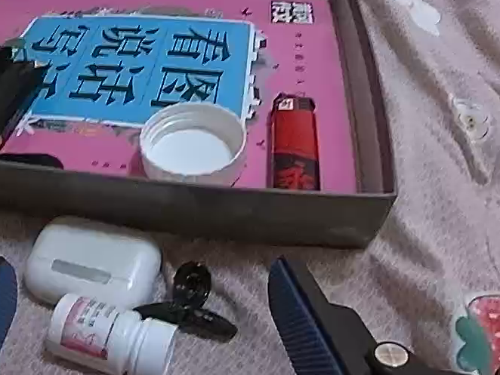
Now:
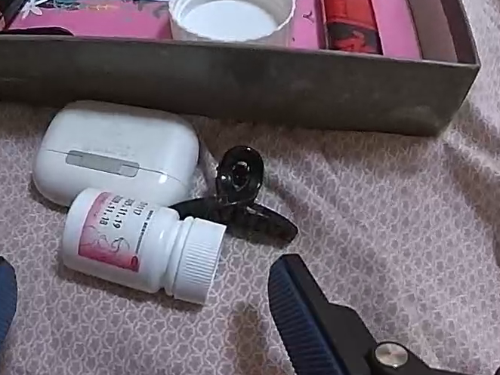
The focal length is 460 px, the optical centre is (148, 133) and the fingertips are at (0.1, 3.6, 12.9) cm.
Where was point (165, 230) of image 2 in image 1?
[128, 328]
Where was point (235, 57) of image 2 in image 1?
[191, 191]
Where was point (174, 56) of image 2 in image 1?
[141, 188]
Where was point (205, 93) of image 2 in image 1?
[168, 214]
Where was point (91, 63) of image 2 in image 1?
[74, 189]
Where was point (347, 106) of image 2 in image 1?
[285, 227]
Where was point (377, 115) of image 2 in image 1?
[311, 233]
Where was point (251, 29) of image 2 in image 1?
[209, 159]
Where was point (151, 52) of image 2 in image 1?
[123, 184]
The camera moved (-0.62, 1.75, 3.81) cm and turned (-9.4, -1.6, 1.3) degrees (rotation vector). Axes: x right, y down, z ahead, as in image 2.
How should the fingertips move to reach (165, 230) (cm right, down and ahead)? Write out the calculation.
Match in image 1: (128, 328)
Lens distortion: significant, but it mostly cancels in the depth
Corrected for the turn = (128, 328) rotated by (9.4, 1.6, -1.3) degrees = (145, 244)
Parallax in x = 145 - 165 = -20 px
Pixels from centre = 145 - 148 = -3 px
Depth = (focal length * move right - pixels from centre * move ahead) / parallax = (460 * (-0.62) - (-3) * 3.81) / (-20) = (-285.2 - (-11.43)) / (-20) = -273.77 / (-20) = 13.7 cm
Right of the camera = (x - centre x) * depth / focal length = (165 - 148) * 13.7 / 460 = 0.5 cm
Down from the camera = (y - centre y) * depth / focal length = (230 - 133) * 13.7 / 460 = 2.9 cm
From the fingertips = (right, down, depth) - fingertips = (0.5, 2.9, 13.7) - (0.1, 3.6, 12.9) = (0.4, -0.7, 0.8) cm
Between the fingers? maybe
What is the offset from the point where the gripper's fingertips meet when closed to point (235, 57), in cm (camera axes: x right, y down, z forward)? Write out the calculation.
Match in image 1: (191, 191)
Lens distortion: small
Corrected for the turn = (191, 191) rotated by (9.4, 1.6, -1.3) degrees = (204, 114)
Parallax in y = 114 - 57 = 57 px
Pixels from centre = 114 - 133 = -19 px
Depth = (focal length * move down - pixels from centre * move ahead) / parallax = (460 * 1.75 - (-19) * 3.81) / 57 = (805 - (-72.39)) / 57 = 877.39 / 57 = 15.4 cm
Right of the camera = (x - centre x) * depth / focal length = (235 - 148) * 15.4 / 460 = 2.9 cm
Down from the camera = (y - centre y) * depth / focal length = (57 - 133) * 15.4 / 460 = -2.5 cm
From the fingertips = (right, down, depth) - fingertips = (2.9, -2.5, 15.4) - (0.1, 3.6, 12.9) = (2.8, -6.1, 2.5) cm
Between the fingers? no
